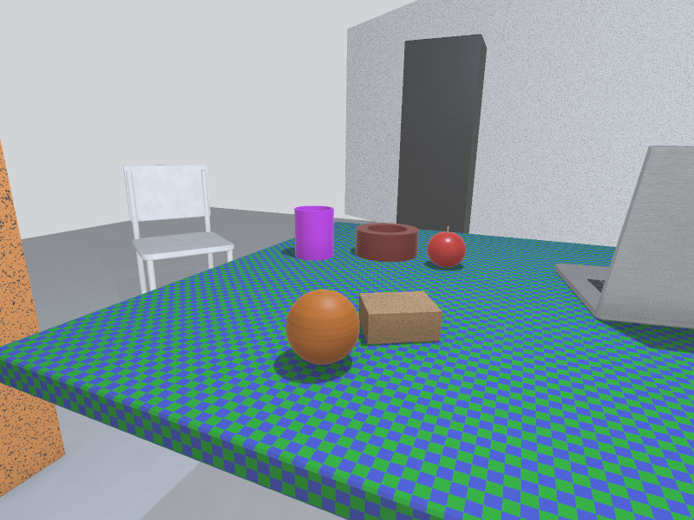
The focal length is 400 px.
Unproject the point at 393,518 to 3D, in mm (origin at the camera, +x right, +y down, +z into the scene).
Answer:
(26, 147, 229)

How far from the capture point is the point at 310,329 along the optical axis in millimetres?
331

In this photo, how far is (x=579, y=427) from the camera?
0.285 metres

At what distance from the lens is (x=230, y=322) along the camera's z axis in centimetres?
44.7

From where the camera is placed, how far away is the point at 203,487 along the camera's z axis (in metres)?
1.158

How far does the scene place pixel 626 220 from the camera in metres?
0.410

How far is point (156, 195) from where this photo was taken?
7.174 ft

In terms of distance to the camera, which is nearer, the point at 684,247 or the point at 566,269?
the point at 684,247

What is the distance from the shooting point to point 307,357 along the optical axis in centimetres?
34.2

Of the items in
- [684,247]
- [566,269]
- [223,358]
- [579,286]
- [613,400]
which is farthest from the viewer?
[566,269]

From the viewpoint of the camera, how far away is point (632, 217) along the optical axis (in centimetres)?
40.4

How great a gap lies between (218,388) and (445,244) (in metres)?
0.429

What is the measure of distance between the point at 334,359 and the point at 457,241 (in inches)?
14.63

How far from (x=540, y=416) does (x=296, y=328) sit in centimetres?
19.9

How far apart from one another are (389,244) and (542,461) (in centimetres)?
46.6

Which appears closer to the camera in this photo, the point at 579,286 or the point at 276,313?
the point at 276,313

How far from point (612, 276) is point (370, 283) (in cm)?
29.3

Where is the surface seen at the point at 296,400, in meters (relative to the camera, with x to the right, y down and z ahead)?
(-0.039, 0.109, 0.311)

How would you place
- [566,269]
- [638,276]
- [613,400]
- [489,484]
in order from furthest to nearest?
[566,269] > [638,276] > [613,400] > [489,484]

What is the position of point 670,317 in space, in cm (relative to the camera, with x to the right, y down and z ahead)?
(35.9, 6.4, 44.7)

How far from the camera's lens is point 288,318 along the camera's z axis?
35.0cm

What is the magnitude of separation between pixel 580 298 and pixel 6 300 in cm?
133.0
